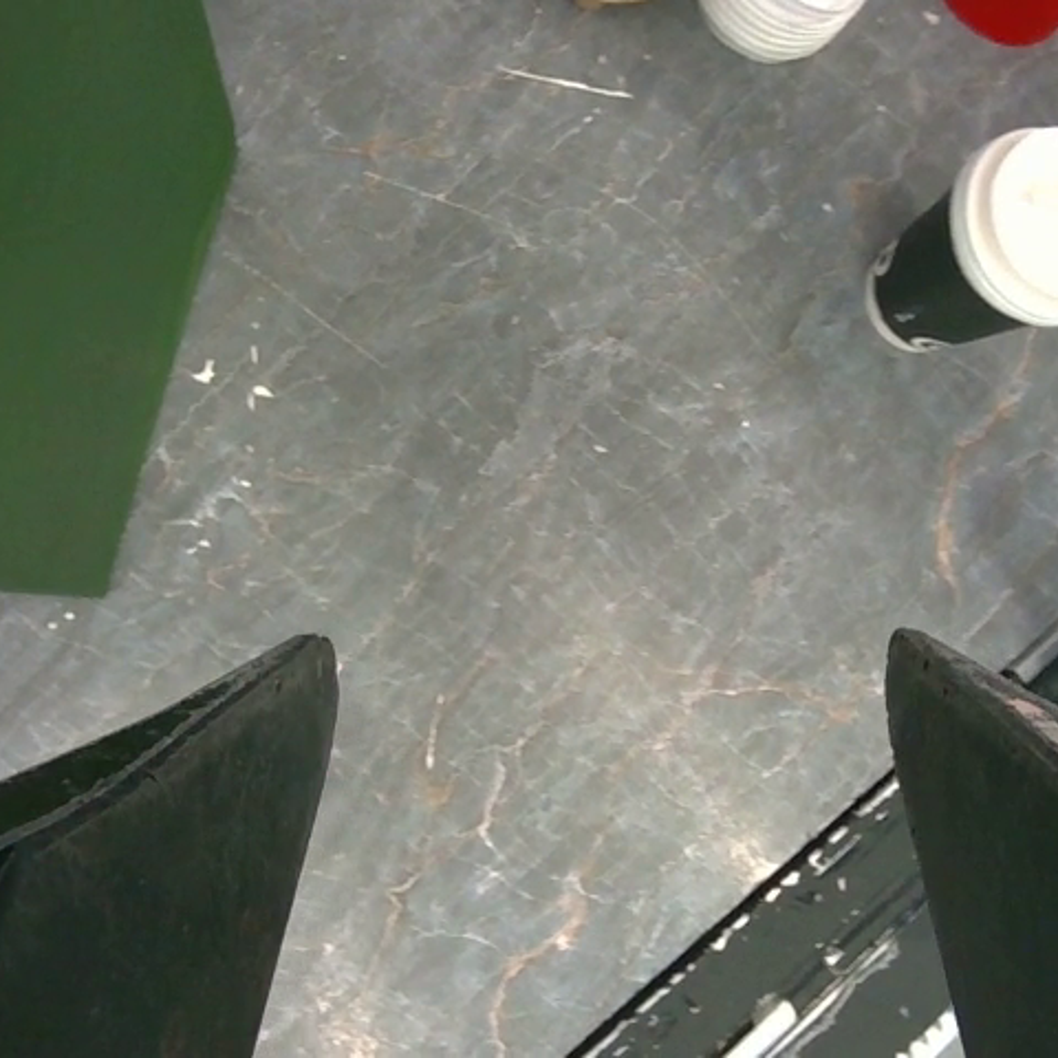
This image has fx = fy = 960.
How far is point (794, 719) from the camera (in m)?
0.489
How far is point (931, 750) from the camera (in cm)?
12.6
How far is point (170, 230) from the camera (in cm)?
35.9
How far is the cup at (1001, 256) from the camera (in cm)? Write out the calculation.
Real size ≈ 8.0 cm
Edge pixels: (982, 148), (1015, 328)
Size in the image = √((1015 − 982)² + (328 − 148)²) = 183 px
Depth = focal length × real size ÷ size in the image = 960 × 8.0 ÷ 183 = 42.0 cm
